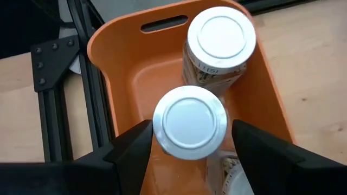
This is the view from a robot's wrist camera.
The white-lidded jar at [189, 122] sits 1cm from the gripper's fingertips.
